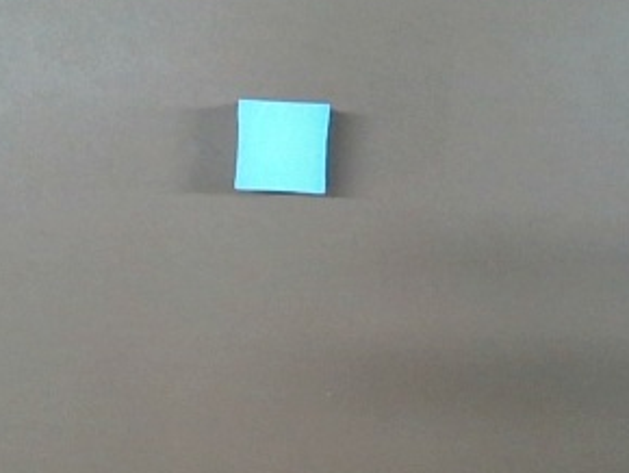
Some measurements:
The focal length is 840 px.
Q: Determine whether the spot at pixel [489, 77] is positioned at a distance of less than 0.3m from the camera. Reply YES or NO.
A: NO
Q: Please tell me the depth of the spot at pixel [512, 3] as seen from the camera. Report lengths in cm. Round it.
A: The estimated depth of the spot at pixel [512, 3] from the camera is 62cm.
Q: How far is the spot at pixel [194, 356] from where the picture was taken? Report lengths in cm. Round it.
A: The range from the camera to the spot at pixel [194, 356] is 63cm.
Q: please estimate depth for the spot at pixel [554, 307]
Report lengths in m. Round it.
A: From the viewpoint of this photo, the spot at pixel [554, 307] is 0.64m away.
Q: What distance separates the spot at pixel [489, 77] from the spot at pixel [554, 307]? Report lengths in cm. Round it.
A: The distance separating the spot at pixel [489, 77] and the spot at pixel [554, 307] is roughly 18cm.
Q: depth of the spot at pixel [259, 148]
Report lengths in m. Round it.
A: The depth of the spot at pixel [259, 148] is 0.56m.
